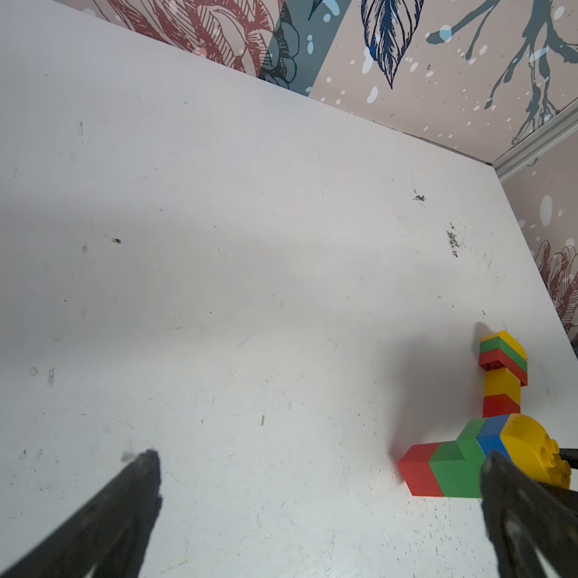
<question>how much further forward from the gripper tips to the yellow half-round brick @ x=532, y=450
Tell me briefly.</question>
<answer>Roughly 4 inches ahead of the tips.</answer>
<question>By how much, and which way, is the yellow half-round brick @ x=532, y=450 off to the side of the gripper? Tell me briefly.</question>
<answer>It comes to 6 inches to the right.</answer>
